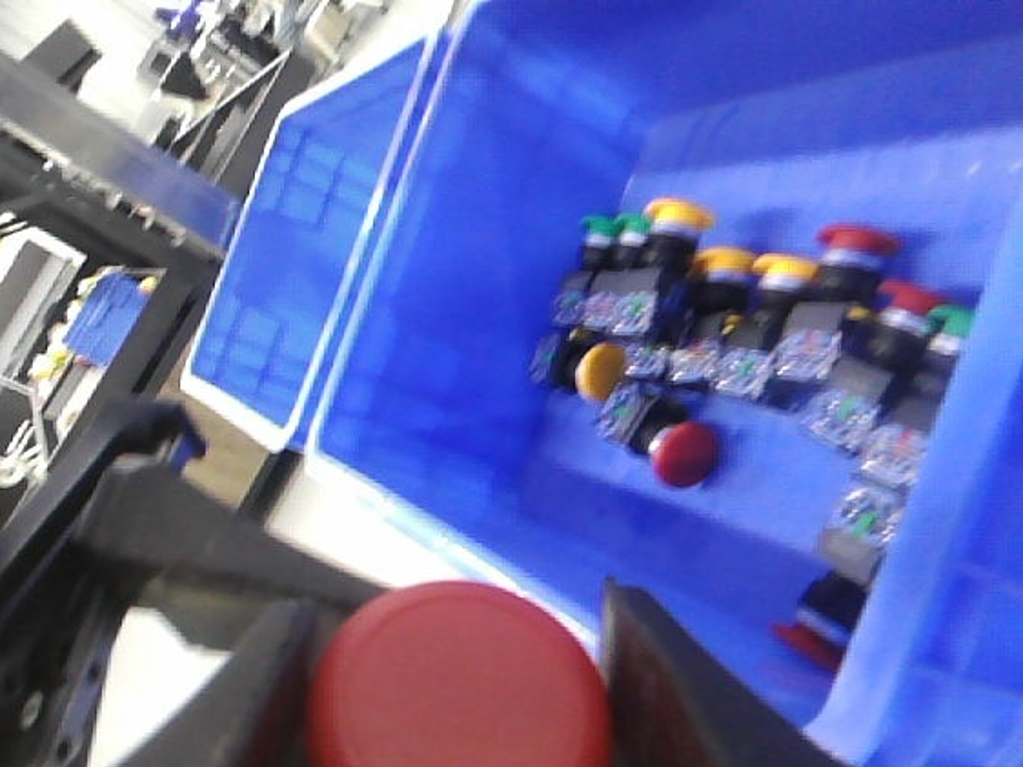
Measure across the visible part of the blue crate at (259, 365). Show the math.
Actual size ≈ 32.8 cm
Edge pixels: (237, 424), (364, 73)
Size in the image = √((364 − 237)² + (424 − 73)²) = 373 px
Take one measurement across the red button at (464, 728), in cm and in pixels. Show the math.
Actual size ≈ 3.2 cm
Edge pixels: (308, 728), (608, 728)
Size in the image = 608 − 308 = 300 px
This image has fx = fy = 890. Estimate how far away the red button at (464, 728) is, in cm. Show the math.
Depth = focal length × actual size / size in the image = 890 × 3.2 / 300 = 9.5 cm
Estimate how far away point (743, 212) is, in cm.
53.7
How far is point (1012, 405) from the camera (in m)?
0.206
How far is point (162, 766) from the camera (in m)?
0.077
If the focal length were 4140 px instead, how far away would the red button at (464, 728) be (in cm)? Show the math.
Depth = focal length × actual size / size in the image = 4140 × 3.2 / 300 = 44.2 cm
